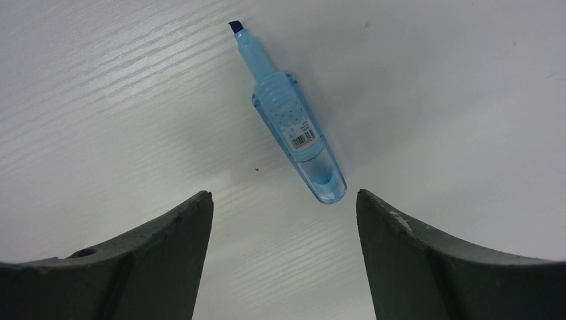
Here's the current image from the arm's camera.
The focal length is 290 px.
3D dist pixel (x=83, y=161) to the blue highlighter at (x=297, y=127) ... 12.2 cm
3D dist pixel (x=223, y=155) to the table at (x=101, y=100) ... 7.0 cm
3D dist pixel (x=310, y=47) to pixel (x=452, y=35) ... 8.4 cm
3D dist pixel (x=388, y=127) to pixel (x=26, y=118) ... 20.2 cm
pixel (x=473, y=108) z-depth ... 18.3 cm
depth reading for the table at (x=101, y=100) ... 15.1 cm
